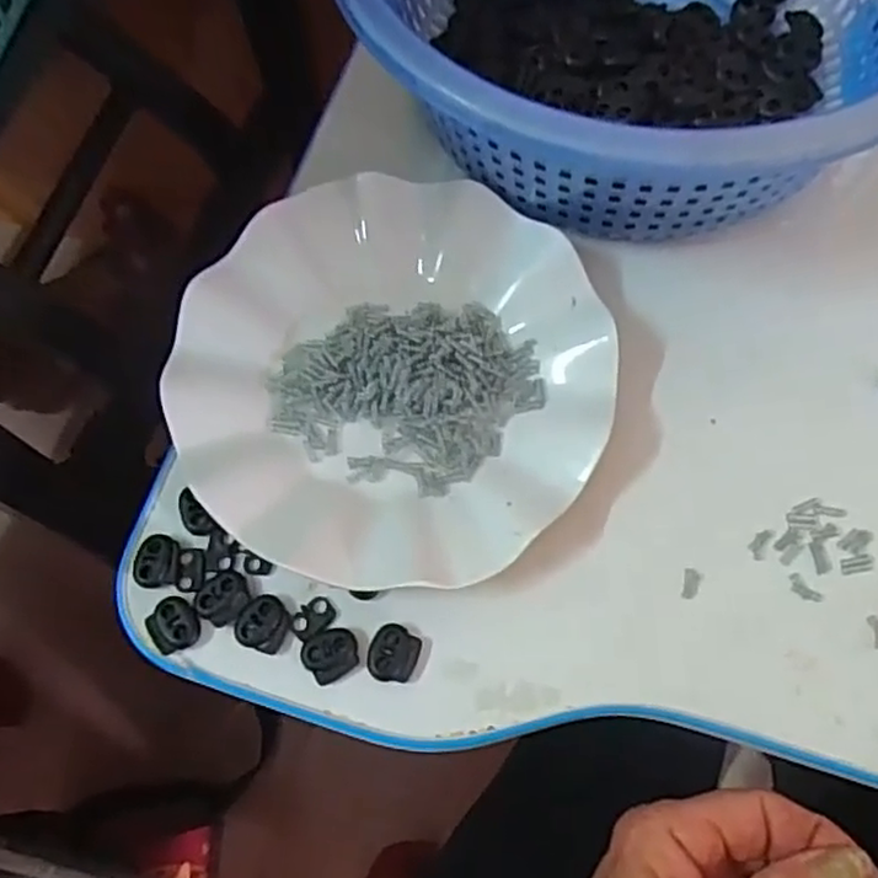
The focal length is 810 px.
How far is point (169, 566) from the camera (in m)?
0.328
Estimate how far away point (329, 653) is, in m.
0.313
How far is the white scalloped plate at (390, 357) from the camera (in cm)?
34.8
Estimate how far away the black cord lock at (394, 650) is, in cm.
31.4
